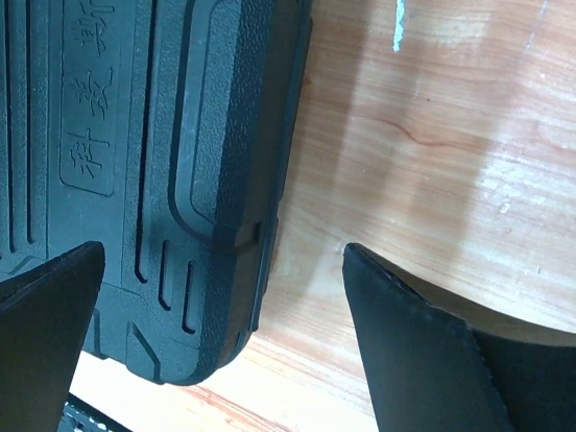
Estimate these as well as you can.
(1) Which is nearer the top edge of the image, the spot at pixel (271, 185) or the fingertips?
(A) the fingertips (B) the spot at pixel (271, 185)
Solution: (B) the spot at pixel (271, 185)
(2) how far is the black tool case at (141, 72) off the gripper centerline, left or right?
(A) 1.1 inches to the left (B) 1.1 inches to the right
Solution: (A) 1.1 inches to the left
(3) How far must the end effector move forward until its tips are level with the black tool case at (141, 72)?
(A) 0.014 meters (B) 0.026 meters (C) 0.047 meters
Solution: (C) 0.047 meters
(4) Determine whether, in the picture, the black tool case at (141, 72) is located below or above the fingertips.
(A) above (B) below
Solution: (A) above
